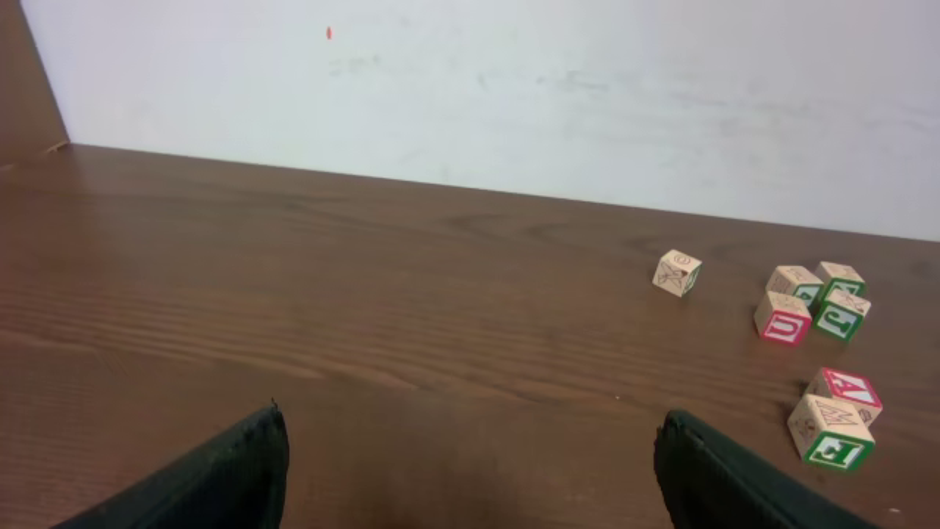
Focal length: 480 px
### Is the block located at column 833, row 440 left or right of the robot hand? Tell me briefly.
Right, I think.

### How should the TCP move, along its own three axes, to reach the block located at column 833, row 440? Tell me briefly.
You'd move 218 mm right, 149 mm down and 140 mm forward.

